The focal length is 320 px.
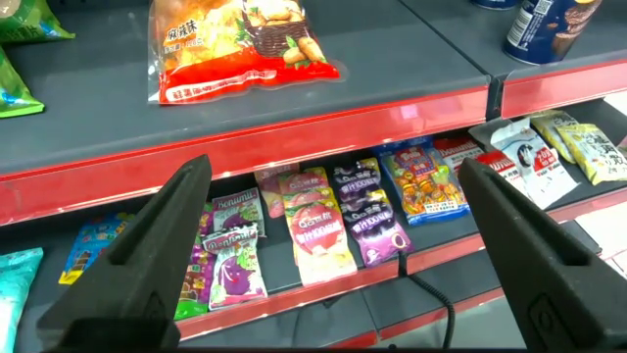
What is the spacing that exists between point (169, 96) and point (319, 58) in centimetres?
15.1

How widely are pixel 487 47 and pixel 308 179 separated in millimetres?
464

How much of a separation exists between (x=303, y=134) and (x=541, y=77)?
0.904 feet

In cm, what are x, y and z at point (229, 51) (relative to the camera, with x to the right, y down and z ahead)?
(-7.7, -12.4, 30.1)

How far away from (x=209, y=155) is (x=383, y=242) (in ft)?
1.563

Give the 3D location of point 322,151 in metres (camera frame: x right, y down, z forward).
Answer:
(0.011, -0.032, 0.316)

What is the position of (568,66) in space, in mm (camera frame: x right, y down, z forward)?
(289, -134, 362)

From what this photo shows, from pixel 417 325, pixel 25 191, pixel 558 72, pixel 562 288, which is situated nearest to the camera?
pixel 562 288

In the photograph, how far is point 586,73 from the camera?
367 millimetres

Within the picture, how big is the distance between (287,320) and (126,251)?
0.957m

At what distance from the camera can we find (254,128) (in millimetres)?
289

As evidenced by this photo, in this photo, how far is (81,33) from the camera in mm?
405

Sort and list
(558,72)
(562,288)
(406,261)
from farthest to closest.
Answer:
(406,261)
(558,72)
(562,288)

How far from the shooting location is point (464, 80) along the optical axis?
0.340 metres

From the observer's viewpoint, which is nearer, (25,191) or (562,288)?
(562,288)

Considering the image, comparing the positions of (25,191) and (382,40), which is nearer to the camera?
(25,191)

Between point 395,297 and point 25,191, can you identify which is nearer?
point 25,191

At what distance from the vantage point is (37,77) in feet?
1.125

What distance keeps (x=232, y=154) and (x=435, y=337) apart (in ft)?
3.365

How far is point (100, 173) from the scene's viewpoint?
0.894ft

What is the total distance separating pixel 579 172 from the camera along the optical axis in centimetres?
83.1

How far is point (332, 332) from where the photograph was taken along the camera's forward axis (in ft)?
3.131

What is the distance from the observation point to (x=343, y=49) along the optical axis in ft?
1.245
